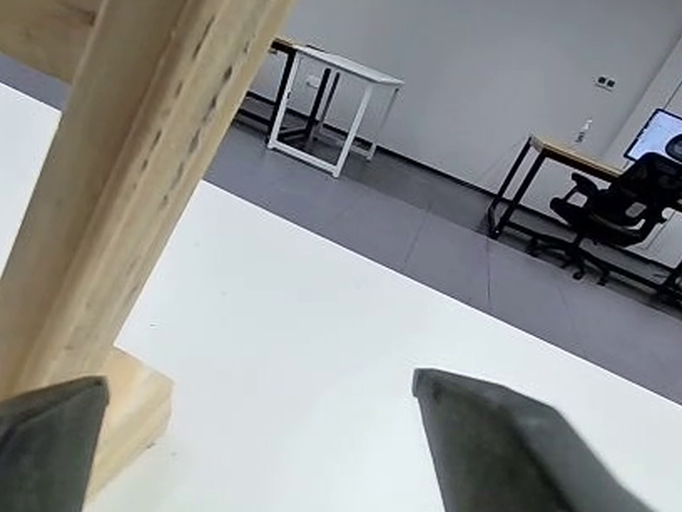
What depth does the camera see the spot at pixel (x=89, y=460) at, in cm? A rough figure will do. About 8 cm from the camera.
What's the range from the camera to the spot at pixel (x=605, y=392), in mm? Depth: 397 mm.
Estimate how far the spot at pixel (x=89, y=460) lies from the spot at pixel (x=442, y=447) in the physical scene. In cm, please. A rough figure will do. 6 cm
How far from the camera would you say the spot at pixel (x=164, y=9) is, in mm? That's 94 mm.
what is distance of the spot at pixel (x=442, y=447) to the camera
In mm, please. Close to 88 mm.
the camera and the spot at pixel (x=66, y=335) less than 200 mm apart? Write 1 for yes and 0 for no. 1
